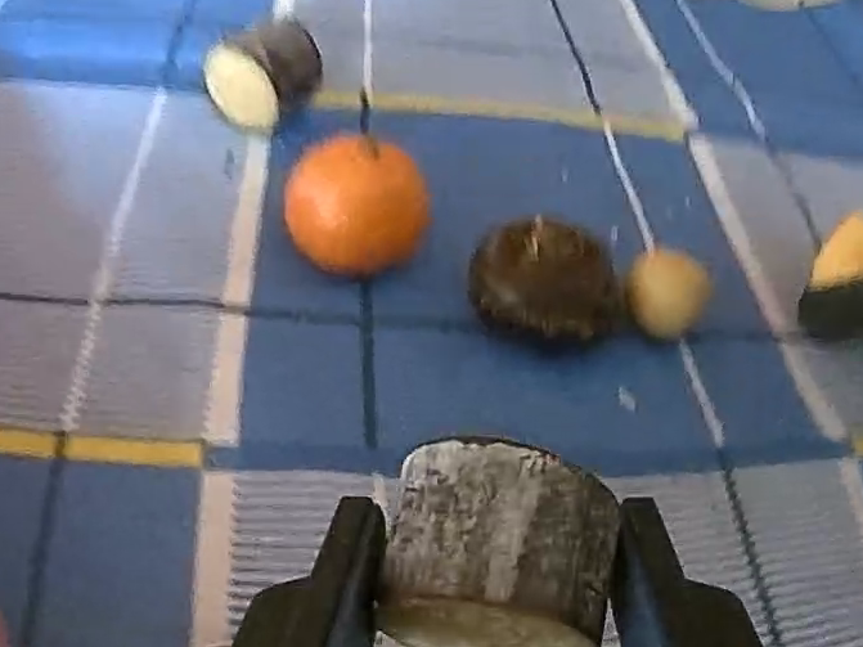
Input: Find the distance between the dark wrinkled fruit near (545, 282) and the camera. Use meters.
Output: 0.216
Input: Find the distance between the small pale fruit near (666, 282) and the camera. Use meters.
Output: 0.228
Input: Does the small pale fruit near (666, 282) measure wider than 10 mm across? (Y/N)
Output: Y.
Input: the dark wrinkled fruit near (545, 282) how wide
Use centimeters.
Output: 4.5
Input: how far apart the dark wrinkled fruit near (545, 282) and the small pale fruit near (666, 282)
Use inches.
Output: 1.5
